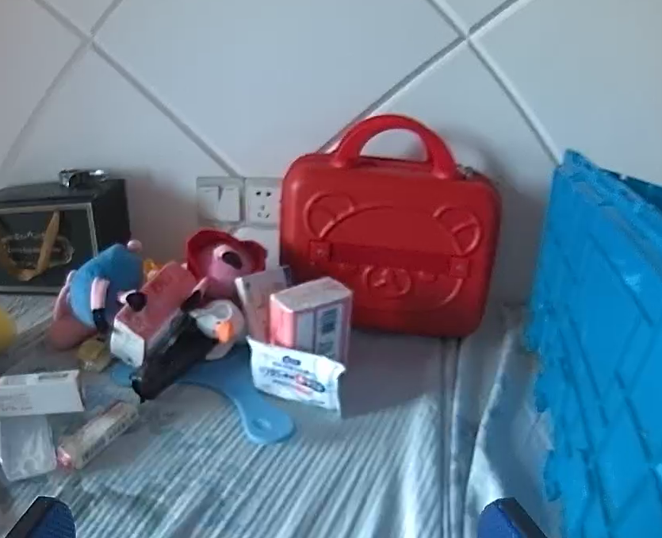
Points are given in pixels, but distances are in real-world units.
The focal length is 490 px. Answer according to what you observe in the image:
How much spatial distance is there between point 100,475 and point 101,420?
0.226ft

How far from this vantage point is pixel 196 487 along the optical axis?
0.42 meters

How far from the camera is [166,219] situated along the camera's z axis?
81.9cm

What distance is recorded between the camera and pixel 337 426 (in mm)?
516

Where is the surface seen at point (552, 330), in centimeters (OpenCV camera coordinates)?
(22.5, 5.4, 45.6)

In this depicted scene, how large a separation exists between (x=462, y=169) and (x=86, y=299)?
517mm

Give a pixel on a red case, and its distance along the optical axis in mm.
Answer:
[390, 244], 631 mm

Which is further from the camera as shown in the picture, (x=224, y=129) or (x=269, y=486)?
(x=224, y=129)

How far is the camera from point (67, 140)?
764 millimetres

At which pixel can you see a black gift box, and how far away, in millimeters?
[48, 240], 696 millimeters

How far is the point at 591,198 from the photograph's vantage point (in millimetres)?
390

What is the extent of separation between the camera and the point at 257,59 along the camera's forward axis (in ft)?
2.32

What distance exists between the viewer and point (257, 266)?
2.031 feet

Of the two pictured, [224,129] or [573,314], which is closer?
[573,314]

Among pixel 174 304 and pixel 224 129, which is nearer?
pixel 174 304

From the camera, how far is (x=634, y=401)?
0.776ft

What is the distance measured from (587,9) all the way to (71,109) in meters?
0.87

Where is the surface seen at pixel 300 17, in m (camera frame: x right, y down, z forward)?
(-0.036, -0.389, 0.679)

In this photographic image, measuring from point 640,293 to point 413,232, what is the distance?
379 millimetres
